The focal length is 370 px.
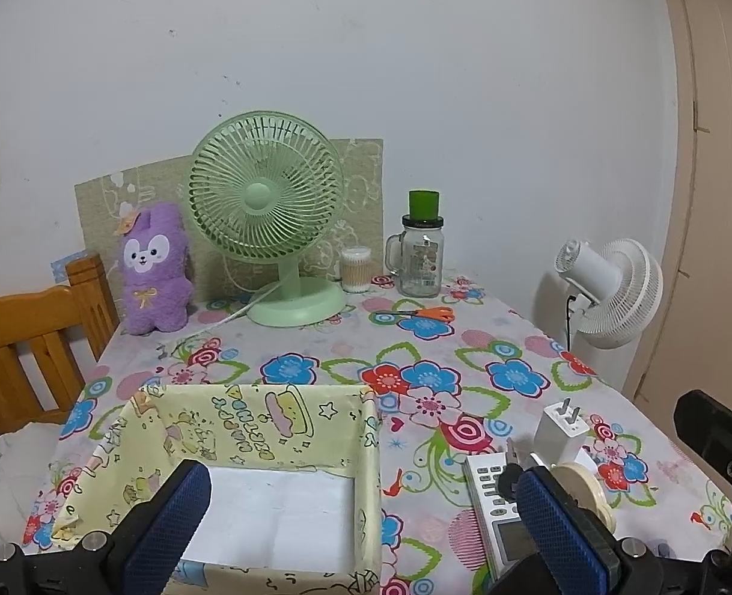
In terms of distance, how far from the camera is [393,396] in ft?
1.303

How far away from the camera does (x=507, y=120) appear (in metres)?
0.715

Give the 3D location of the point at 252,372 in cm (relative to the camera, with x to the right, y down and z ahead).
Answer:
(-14.4, 9.3, 44.8)

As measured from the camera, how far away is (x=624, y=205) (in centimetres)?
89.7

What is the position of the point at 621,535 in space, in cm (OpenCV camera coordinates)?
(22.0, 18.7, 20.5)

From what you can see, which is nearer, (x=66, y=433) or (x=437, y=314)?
(x=66, y=433)

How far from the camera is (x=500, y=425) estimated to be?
34.7 centimetres

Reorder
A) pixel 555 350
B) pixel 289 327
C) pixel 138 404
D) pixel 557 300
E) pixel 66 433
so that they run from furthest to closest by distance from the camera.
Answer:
pixel 557 300
pixel 289 327
pixel 555 350
pixel 66 433
pixel 138 404

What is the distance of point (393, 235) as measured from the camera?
74.7 cm

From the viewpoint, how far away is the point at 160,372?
44.8 cm

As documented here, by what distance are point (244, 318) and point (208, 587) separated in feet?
1.613

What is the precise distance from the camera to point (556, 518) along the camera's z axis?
0.073 meters

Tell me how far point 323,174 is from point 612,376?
1346 millimetres

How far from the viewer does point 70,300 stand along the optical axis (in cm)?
53.6

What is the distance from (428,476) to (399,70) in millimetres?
684

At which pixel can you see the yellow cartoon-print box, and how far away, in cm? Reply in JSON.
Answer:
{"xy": [261, 479], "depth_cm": 27.9}

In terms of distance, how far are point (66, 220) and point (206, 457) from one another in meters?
0.579

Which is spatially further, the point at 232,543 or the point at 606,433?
the point at 606,433
